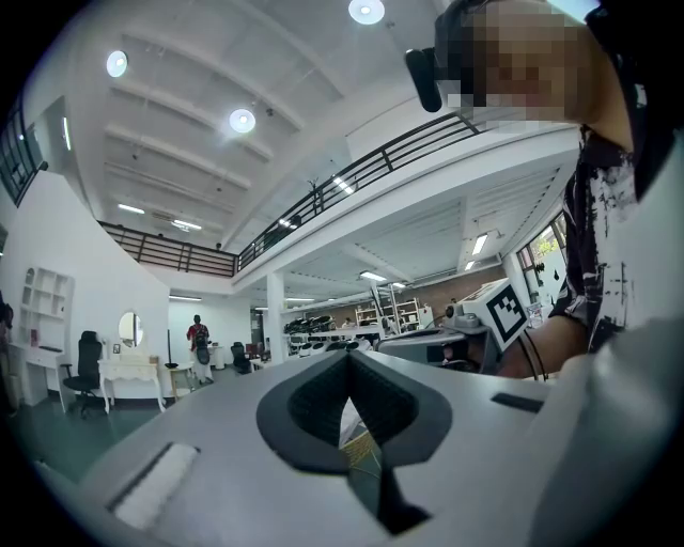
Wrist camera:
the depth at pixel <329, 319>, in cm?

About 251 cm

Does pixel <232, 324> or the railed mezzanine seen at <353, 176> sit farther from the camera? Write absent for anything that's not in the picture.

Pixel <232, 324>

Pixel <347, 139> — depth, in cm?

About 296 cm

